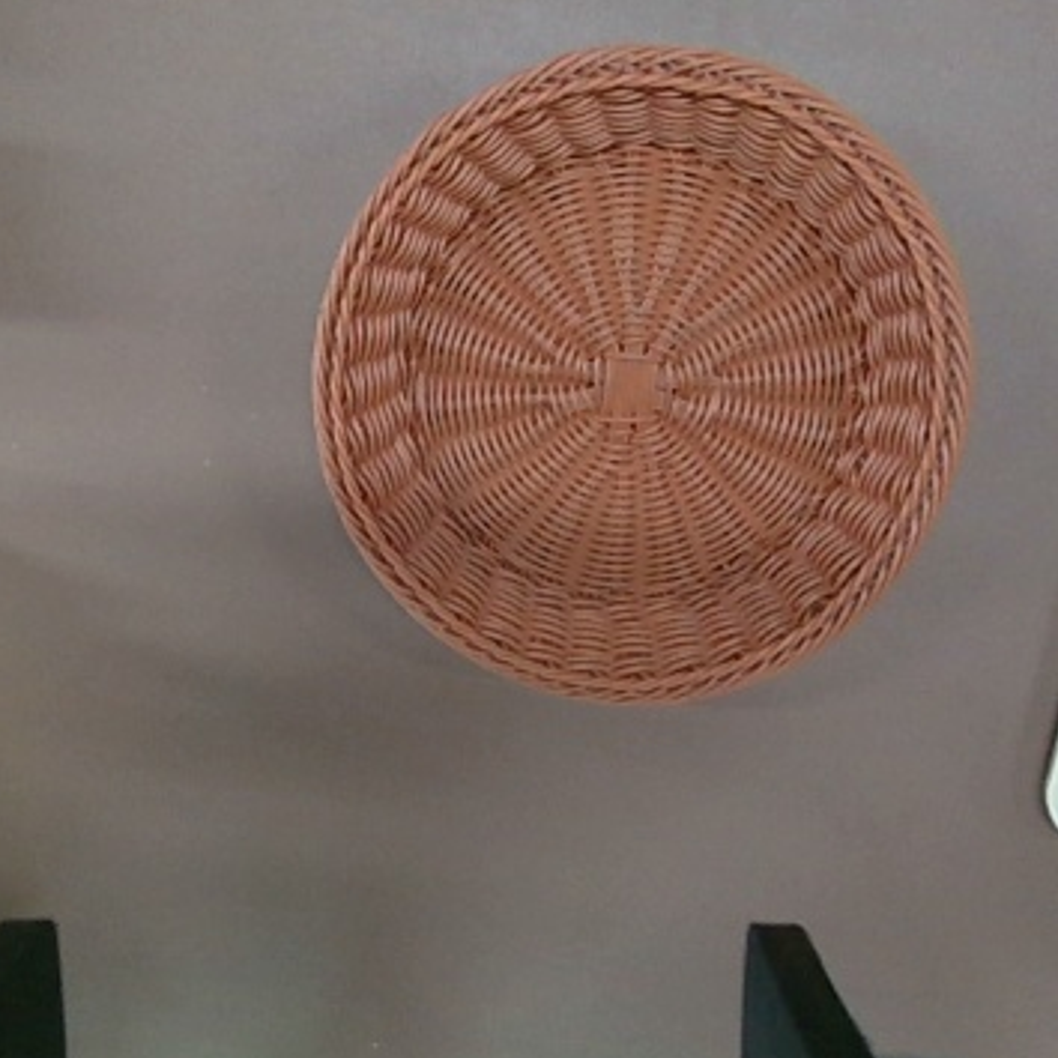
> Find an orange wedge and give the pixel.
I can't tell, because I don't see any orange wedge.
> Point to the basket, then give the depth in millimetres.
(404, 375), 567 millimeters
